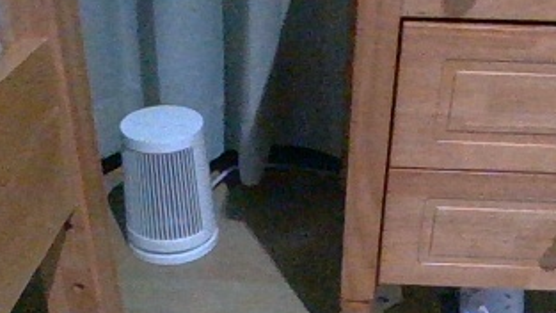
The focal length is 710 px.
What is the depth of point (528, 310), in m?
0.921
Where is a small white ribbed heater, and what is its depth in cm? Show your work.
Pixel: (171, 221)
Edges: (159, 107), (176, 263)
Size in pixels = √((176 − 159)² + (263 − 107)²) = 157 px
True size ≈ 21.4 cm
Distance = focal length × true size / size in pixels = 710 × 21.4 / 157 = 96.8 cm
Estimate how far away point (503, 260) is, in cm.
76.8
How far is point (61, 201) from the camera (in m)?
0.609
